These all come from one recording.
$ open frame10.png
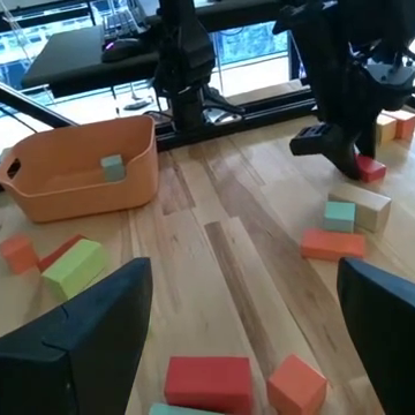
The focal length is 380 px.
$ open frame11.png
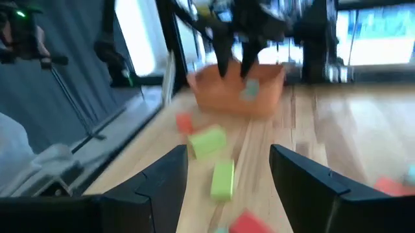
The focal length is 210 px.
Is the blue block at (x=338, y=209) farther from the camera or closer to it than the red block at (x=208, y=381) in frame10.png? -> farther
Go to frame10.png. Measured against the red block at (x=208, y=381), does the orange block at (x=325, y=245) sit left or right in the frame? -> right
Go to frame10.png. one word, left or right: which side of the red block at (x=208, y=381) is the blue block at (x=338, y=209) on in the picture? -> right
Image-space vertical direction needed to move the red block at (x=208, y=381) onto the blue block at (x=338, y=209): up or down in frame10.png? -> up
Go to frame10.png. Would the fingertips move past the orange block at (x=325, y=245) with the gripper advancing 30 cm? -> yes
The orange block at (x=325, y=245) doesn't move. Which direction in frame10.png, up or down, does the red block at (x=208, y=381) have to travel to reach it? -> up
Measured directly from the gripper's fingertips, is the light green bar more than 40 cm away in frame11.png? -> no
